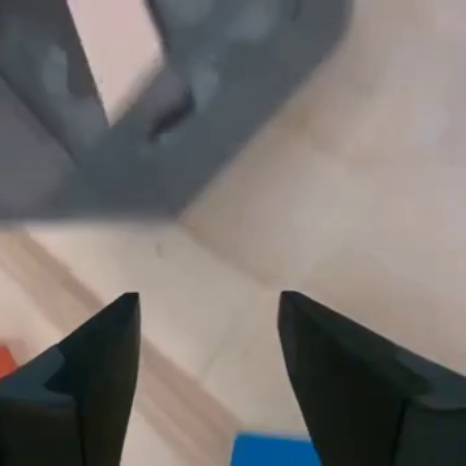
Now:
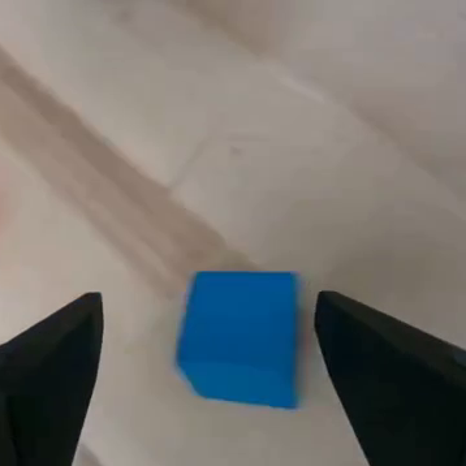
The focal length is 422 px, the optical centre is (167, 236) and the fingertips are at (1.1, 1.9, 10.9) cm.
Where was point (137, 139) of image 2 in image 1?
[169, 339]
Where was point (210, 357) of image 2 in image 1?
out of view
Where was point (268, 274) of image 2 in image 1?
[292, 438]
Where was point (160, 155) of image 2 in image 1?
[188, 353]
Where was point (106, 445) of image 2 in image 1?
out of view
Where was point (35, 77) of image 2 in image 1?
[88, 285]
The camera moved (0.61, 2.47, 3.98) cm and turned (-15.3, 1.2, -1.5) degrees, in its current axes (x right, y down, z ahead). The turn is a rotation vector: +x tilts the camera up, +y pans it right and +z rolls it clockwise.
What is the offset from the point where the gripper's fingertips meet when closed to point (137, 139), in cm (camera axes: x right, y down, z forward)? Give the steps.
In image 1: (169, 339)
Lens distortion: small
Without the rotation = (169, 339) rotated by (15.3, -1.2, 1.5) degrees = (159, 224)
Shift in y = 224 - 139 = 85 px
Pixels from centre = 224 - 236 = -12 px
Depth = (focal length × move down - pixels from centre × move ahead) / shift = (422 × 2.47 - (-12) × 3.98) / 85 = (1042.34 - (-47.76)) / 85 = 1090.1 / 85 = 12.8 cm
Right of the camera = (x - centre x) × depth / focal length = (137 - 167) × 12.8 / 422 = -0.9 cm
Down from the camera = (y - centre y) × depth / focal length = (139 - 236) × 12.8 / 422 = -2.9 cm
From the fingertips = (right, down, depth) - fingertips = (-0.9, -2.9, 12.8) - (1.1, 1.9, 10.9) = (-2.0, -4.8, 1.9) cm
Between the fingers? no
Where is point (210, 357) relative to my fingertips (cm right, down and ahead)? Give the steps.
In image 1: out of view, so can't triangulate
Depth by eye ≈ 10.2 cm
Right of the camera = (x - centre x) × depth / focal length = (210 - 167) × 10.2 / 422 = 1.0 cm
Down from the camera = (y - centre y) × depth / focal length = (357 - 236) × 10.2 / 422 = 2.9 cm
From the fingertips = (right, down, depth) - fingertips = (1.0, 2.9, 10.2) - (1.1, 1.9, 10.9) = (-0.1, 1.0, -0.7) cm
Between the fingers? yes
